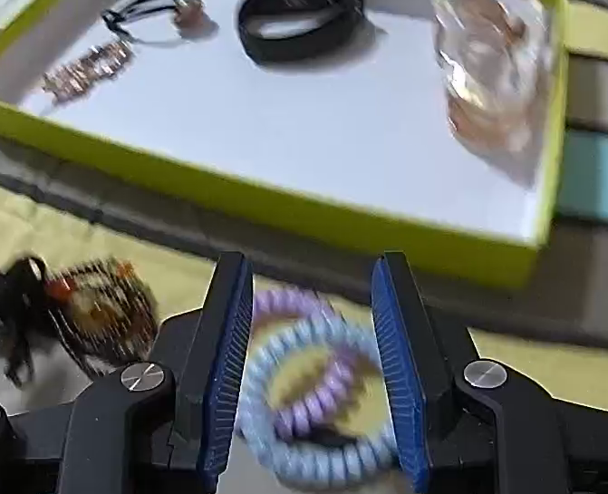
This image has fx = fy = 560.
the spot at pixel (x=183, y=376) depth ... 8.5 cm
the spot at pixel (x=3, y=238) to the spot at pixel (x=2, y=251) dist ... 0.7 cm
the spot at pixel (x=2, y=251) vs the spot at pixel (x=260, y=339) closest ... The spot at pixel (x=260, y=339)
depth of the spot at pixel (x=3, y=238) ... 22.5 cm
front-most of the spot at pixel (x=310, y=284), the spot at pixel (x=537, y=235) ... The spot at pixel (x=537, y=235)
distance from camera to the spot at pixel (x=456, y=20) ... 21.8 cm
